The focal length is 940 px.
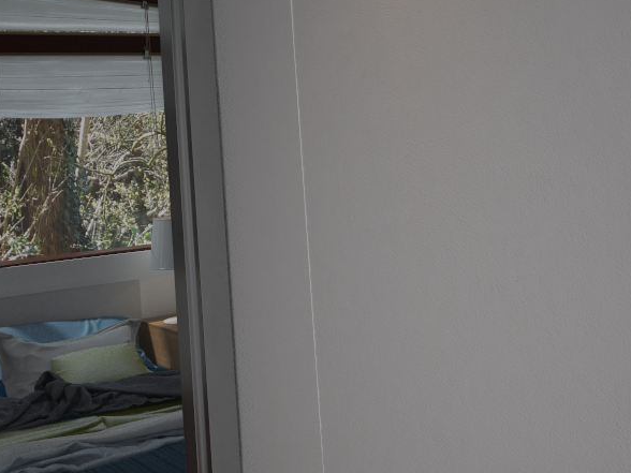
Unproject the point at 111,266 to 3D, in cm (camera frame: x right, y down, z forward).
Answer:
(-119, 17, 552)

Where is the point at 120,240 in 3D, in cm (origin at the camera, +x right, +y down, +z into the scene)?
(-117, 2, 569)

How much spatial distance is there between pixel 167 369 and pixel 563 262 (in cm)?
454

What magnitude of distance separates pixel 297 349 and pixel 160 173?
4.65m

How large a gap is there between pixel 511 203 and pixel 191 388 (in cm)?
71

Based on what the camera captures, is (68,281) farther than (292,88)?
Yes

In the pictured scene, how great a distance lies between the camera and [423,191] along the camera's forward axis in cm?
102

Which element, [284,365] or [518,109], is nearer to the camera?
[518,109]

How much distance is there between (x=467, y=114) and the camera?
942mm

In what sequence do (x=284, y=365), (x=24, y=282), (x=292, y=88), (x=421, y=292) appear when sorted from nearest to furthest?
1. (x=421, y=292)
2. (x=292, y=88)
3. (x=284, y=365)
4. (x=24, y=282)

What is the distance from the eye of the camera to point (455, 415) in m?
1.02

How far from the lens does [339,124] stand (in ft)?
3.74

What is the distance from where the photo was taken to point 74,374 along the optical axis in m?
4.61

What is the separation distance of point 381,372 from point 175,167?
49cm

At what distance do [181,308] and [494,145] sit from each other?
684 millimetres

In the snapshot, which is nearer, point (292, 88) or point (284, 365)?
point (292, 88)

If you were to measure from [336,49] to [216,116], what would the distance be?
0.33 m

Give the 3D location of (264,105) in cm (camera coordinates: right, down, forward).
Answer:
(-7, -18, 129)

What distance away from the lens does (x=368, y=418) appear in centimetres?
116

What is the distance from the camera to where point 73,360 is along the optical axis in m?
4.67

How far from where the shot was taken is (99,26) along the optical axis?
553 cm

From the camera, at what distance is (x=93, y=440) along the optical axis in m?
3.70

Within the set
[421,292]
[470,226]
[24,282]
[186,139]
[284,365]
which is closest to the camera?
[470,226]
